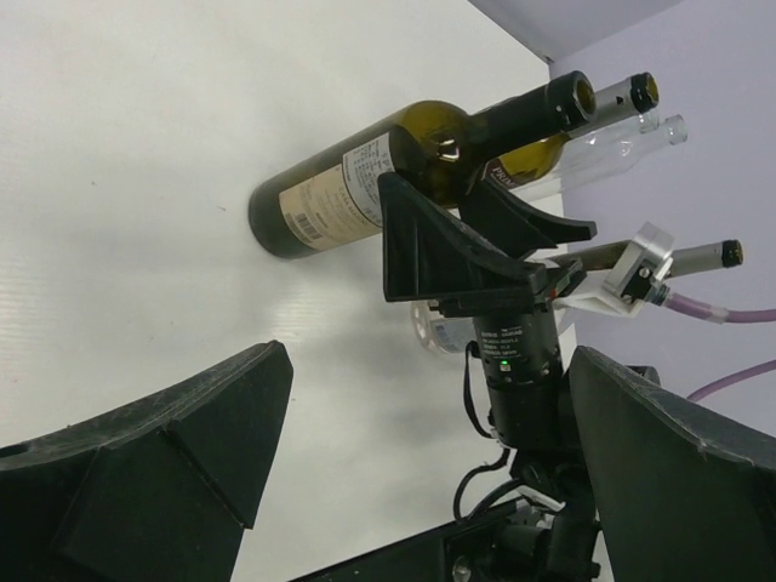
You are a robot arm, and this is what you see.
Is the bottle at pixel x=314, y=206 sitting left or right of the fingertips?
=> Left.
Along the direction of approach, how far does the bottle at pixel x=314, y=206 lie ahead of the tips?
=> Approximately 21.1 centimetres.
